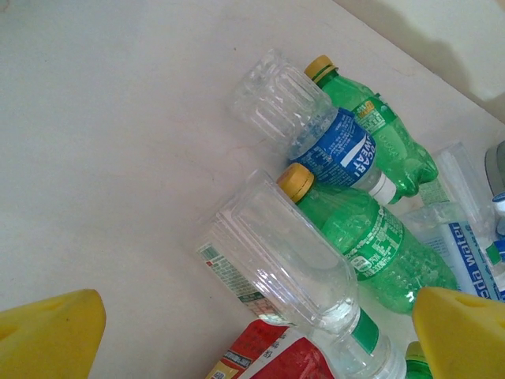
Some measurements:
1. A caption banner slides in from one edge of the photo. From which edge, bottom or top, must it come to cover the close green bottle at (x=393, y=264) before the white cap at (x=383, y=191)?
bottom
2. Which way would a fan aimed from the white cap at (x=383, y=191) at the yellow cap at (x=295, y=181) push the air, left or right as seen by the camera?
left
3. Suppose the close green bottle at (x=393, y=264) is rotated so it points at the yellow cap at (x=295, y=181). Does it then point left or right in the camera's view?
left
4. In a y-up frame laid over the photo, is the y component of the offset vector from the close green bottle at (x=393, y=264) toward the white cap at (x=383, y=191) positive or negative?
positive
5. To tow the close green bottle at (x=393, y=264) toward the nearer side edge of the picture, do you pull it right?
yes
